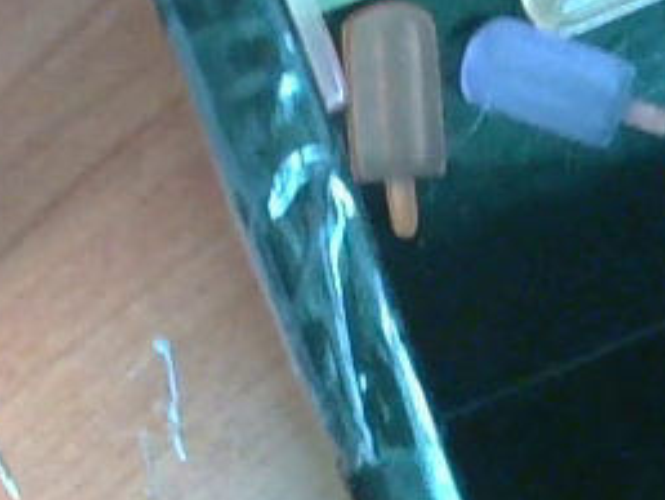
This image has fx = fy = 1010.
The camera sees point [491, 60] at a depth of 155 mm.
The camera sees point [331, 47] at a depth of 150 mm.
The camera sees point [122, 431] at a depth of 160 mm.
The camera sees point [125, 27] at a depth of 151 mm.
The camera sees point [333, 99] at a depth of 151 mm.
